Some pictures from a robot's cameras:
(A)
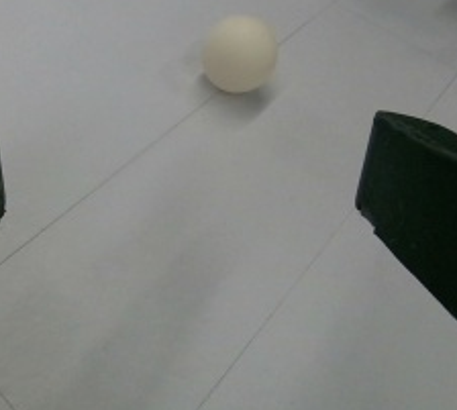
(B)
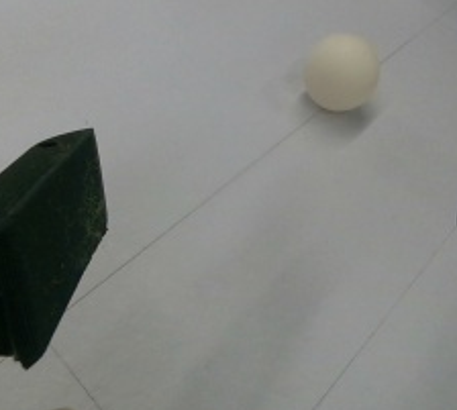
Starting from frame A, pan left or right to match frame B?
Left
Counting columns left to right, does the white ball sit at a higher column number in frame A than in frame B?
No
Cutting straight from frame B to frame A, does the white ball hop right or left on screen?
Left
